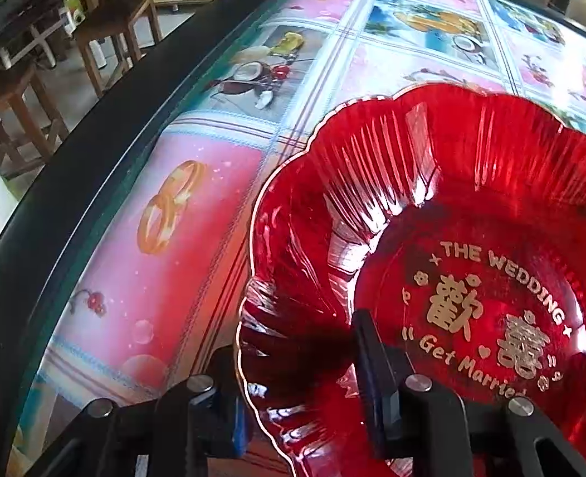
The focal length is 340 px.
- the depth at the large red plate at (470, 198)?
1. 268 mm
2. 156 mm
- 2
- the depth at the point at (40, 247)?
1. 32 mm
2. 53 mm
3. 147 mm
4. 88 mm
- 3
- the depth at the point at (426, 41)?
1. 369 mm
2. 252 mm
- 2
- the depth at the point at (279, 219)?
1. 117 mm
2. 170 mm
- 1
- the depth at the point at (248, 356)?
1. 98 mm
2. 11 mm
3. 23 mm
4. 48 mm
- 1
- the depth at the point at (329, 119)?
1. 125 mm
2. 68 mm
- 1
